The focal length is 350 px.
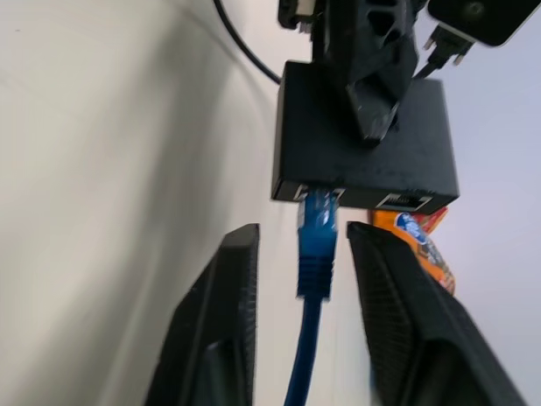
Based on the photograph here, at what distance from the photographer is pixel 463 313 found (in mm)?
64

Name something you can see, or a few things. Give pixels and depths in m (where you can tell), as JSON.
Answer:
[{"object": "blue Ethernet cable", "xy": [315, 247]}, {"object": "small black box", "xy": [361, 149], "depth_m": 0.107}]

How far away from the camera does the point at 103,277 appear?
0.12 metres

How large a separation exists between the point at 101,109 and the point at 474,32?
0.16 m

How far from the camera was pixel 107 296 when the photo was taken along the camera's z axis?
12.4cm

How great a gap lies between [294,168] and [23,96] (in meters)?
0.10

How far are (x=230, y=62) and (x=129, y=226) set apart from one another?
16.5 cm

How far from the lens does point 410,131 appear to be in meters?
0.11

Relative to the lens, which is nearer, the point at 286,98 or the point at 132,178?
the point at 286,98

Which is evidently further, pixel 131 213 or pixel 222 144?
pixel 222 144

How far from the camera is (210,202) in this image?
197 mm

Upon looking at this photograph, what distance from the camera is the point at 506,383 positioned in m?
0.06

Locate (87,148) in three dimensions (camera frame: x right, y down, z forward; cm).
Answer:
(-7.3, -2.2, 13.7)

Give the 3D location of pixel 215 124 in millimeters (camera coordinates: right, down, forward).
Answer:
(-35, -50, 222)

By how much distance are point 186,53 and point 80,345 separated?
0.569 ft

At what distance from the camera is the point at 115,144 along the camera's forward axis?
0.15 m

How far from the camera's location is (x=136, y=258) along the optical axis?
14.0 cm
